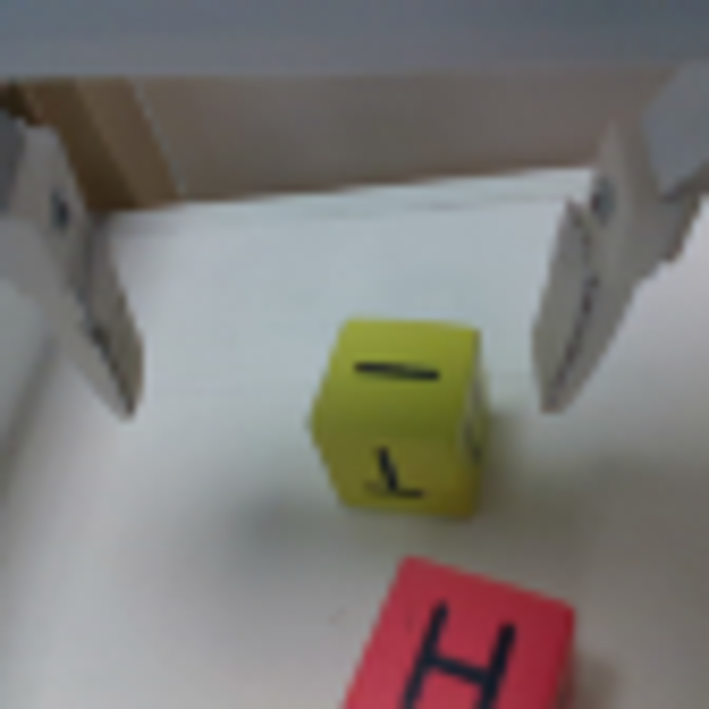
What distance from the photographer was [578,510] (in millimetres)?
210

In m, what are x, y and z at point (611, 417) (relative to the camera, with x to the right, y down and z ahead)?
(0.063, 0.016, 0.224)

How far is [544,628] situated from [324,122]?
0.974 ft

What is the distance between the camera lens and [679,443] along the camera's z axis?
216mm

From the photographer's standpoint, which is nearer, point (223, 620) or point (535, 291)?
point (223, 620)

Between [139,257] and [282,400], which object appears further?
[139,257]

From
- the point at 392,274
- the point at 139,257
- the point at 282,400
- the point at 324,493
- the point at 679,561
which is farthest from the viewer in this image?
the point at 139,257

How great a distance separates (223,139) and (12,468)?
0.215 m

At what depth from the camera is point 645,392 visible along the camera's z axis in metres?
0.227

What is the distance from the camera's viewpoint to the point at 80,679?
0.677ft

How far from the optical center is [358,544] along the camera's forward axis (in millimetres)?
215

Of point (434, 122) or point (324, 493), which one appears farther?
point (434, 122)

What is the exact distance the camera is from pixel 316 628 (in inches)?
8.00

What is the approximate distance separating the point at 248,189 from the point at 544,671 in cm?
32.6

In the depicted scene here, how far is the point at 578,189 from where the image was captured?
28.1 centimetres

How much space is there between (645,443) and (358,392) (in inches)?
2.92

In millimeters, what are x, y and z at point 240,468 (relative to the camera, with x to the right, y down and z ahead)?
(-33, 30, 236)

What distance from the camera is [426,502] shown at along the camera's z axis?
208mm

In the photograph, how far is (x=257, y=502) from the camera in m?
0.228

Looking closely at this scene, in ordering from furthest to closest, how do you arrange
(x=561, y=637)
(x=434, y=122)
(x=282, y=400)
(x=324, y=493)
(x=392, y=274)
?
1. (x=434, y=122)
2. (x=392, y=274)
3. (x=282, y=400)
4. (x=324, y=493)
5. (x=561, y=637)

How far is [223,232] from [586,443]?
144 millimetres

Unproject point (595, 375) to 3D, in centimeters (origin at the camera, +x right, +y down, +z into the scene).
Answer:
(6.1, 0.5, 23.4)

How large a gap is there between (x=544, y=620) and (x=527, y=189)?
16.3cm
